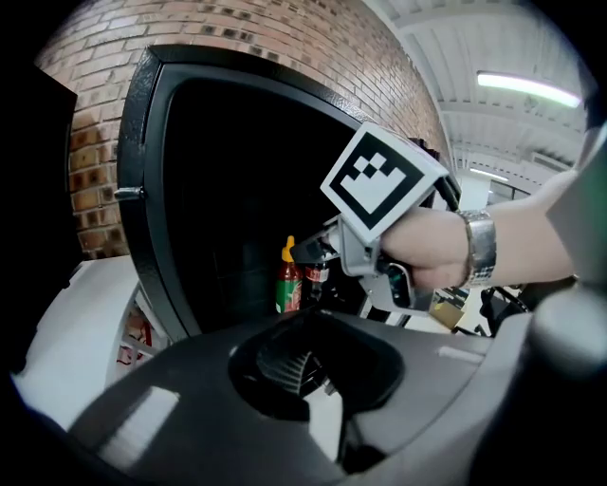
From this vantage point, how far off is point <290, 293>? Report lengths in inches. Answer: Depth: 10.8 inches.
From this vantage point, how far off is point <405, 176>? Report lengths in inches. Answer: Depth: 3.2 inches.
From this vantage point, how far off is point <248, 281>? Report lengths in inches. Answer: Depth: 18.6 inches.
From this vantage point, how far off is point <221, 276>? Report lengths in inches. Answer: Depth: 16.1 inches.
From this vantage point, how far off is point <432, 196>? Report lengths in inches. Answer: Depth: 7.7 inches.
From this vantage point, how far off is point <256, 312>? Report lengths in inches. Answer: Depth: 21.8 inches.
